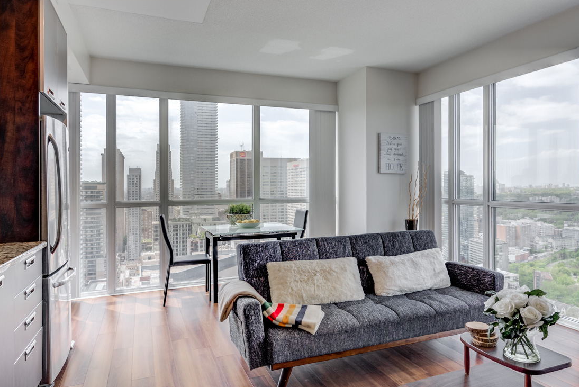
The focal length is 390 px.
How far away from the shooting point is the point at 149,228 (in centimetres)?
470

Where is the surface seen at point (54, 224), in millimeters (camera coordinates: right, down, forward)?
(-1457, 190, 2450)

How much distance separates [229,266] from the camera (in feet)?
16.8

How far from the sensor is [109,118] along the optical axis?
178 inches

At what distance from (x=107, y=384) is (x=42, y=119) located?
166 cm

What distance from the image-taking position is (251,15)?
3.37 meters

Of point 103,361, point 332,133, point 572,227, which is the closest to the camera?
point 103,361

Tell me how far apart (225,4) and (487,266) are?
366 centimetres

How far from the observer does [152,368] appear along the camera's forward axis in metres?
2.67

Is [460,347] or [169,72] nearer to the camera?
[460,347]

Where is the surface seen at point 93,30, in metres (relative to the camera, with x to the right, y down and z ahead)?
(-1.83, -1.52, 3.68)

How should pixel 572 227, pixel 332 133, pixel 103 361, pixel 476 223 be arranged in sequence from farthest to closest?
pixel 332 133 > pixel 476 223 > pixel 572 227 > pixel 103 361

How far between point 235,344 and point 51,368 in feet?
3.60

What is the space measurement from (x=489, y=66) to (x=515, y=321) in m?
3.14

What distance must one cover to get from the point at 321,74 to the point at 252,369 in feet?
12.7

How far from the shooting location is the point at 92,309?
397 centimetres

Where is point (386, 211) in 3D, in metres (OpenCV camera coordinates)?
(1.23, 0.23, 4.82)

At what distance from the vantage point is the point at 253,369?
2.46 meters

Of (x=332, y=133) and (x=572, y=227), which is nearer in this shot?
(x=572, y=227)

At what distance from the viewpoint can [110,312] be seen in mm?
3857

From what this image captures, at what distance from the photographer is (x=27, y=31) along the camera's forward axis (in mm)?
2271

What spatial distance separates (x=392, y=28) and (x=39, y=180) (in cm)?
313

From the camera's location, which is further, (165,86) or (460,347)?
(165,86)
